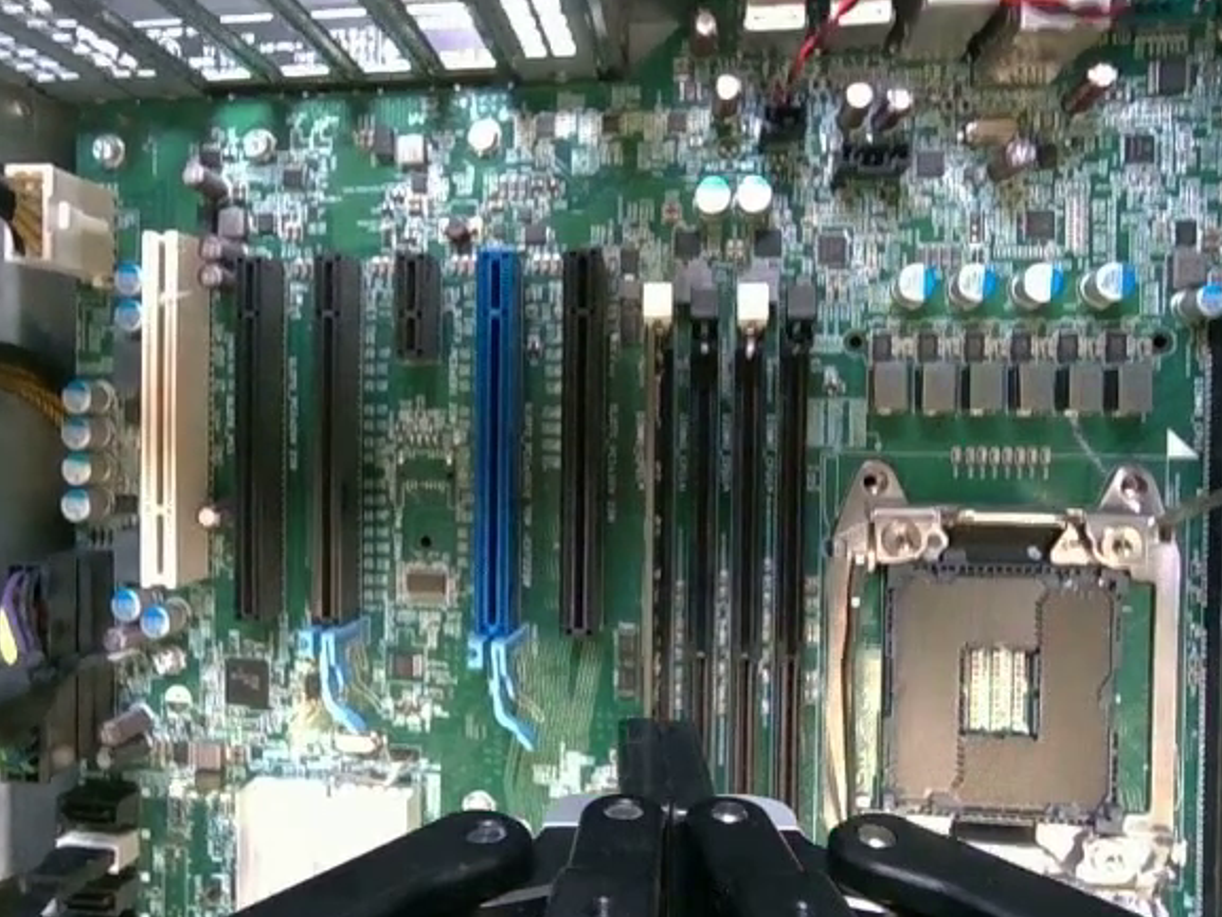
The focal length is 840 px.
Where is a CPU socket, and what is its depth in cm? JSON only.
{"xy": [1007, 676], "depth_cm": 18.9}
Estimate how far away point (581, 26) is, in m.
0.175
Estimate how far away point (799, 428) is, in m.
0.193
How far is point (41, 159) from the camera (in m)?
0.213
